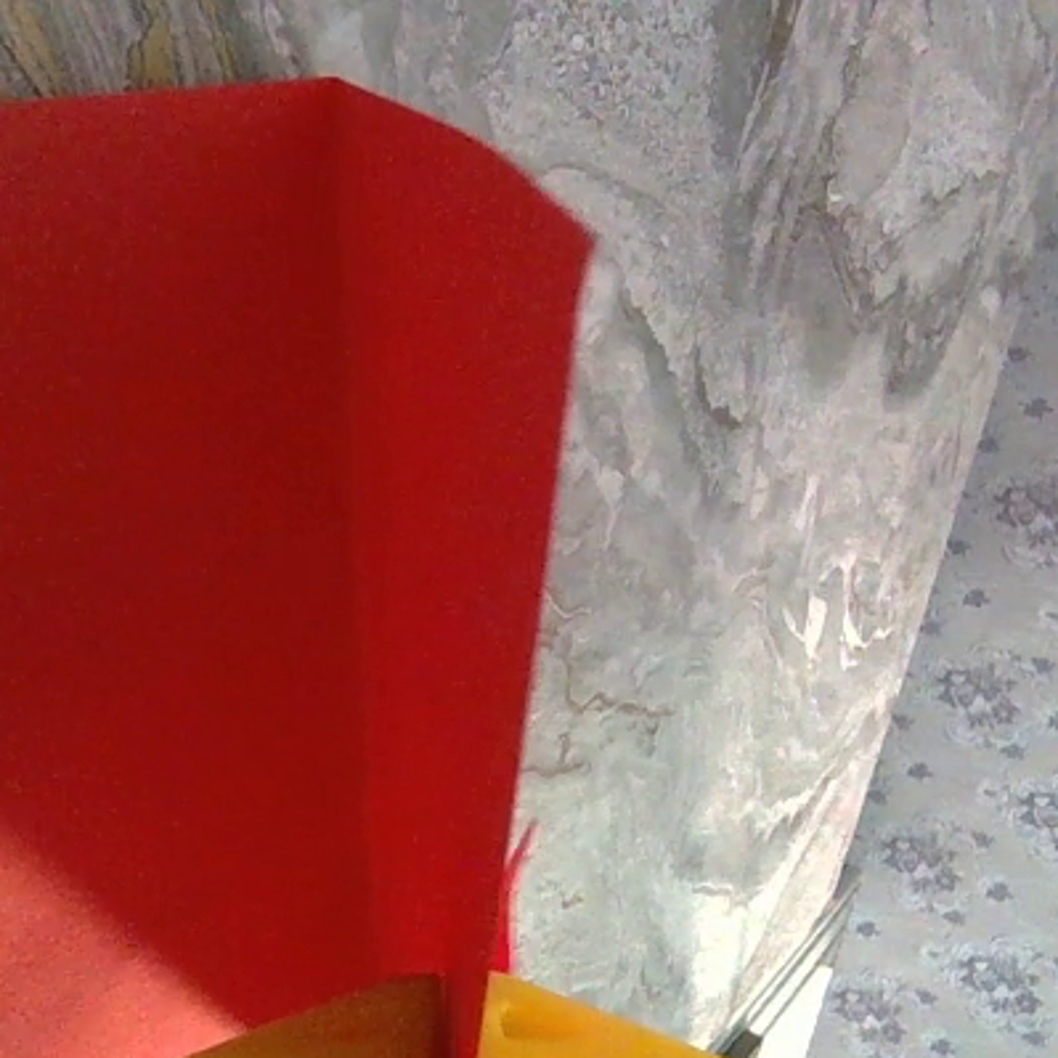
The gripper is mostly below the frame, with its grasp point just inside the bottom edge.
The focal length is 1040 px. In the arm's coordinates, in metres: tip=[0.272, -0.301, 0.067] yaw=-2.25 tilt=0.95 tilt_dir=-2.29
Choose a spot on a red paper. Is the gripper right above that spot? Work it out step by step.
Red paper: pixel (62, 470)
Going straight down, the gripper lands at: (108, 838)
Gap right in the picture ≈ 0.002 m
Gap up in the picture ≈ 0.042 m
Picture right, in the arm's axes = (cos(yaw), sin(yaw)) = (cos(-2.25), sin(-2.25)) = (-0.628, -0.778)
Picture up, in the arm's axes = (-sin(yaw), cos(yaw)) = (0.778, -0.628)
Move = gap right × picture right + gap up × picture up = 0.002 × (-0.628, -0.778) + 0.042 × (0.778, -0.628) = (0.031, -0.028) m
Goal = tip + move = (0.272, -0.301) + (0.031, -0.028) = (0.303, -0.329) m
Distance to move = √(0.031² + (-0.028)²) = 0.042 m
Lined up (within 0.02 m)? 0.042 ≥ 0.02, so no
